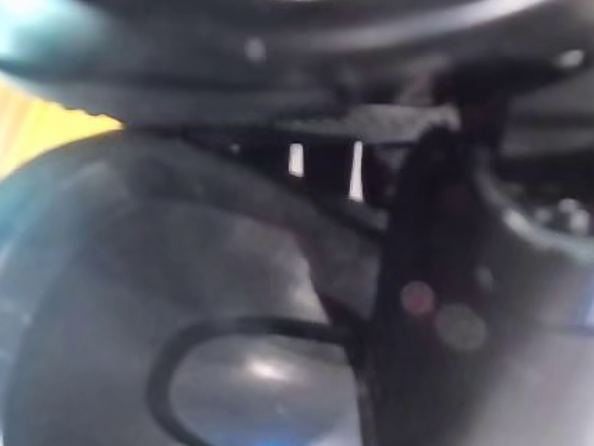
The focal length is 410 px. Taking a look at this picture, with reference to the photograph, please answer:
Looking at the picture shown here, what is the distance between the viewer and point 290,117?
6.5 centimetres

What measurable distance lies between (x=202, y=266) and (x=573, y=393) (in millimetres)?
62

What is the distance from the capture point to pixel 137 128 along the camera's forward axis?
2.99 inches

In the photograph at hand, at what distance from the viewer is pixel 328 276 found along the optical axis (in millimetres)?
82

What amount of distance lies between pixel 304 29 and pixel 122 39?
2.2 cm

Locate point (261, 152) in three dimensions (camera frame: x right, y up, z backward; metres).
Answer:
(-0.007, 0.014, -0.085)

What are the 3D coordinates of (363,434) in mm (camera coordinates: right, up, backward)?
(12, -39, -77)

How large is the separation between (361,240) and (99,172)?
0.167ft

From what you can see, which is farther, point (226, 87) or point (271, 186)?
point (271, 186)

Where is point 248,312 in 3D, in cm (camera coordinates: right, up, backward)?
(-1.0, -1.8, -8.3)

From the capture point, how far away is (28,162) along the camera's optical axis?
0.07 m

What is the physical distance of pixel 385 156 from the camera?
8.6cm

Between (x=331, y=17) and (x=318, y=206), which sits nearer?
(x=331, y=17)

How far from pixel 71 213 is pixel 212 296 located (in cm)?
3.0

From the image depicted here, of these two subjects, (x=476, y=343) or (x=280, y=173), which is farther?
(x=280, y=173)

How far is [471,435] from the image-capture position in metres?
0.06

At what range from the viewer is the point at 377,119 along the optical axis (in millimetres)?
65

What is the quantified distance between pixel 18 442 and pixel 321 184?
7.6 centimetres

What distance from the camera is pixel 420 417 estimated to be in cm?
6.1

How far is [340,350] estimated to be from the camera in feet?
0.27
